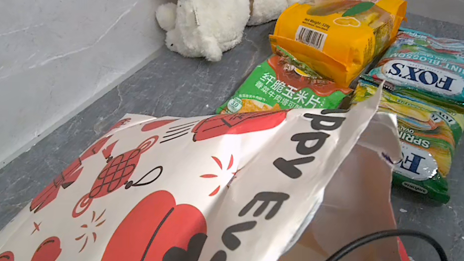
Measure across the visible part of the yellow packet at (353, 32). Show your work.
Actual span ≈ 14.2 cm
Edge pixels: (298, 3), (384, 49)
Span in the image = √((384 - 298)² + (49 - 3)²) = 98 px
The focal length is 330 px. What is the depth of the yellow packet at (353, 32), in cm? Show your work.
Depth = focal length × actual span / span in the image = 330 × 14.2 / 98 = 47.8 cm
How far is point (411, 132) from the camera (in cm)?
37.3
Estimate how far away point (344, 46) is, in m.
0.450
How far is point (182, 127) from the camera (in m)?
0.190
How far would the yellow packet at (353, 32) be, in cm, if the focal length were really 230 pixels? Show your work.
Depth = focal length × actual span / span in the image = 230 × 14.2 / 98 = 33.3 cm
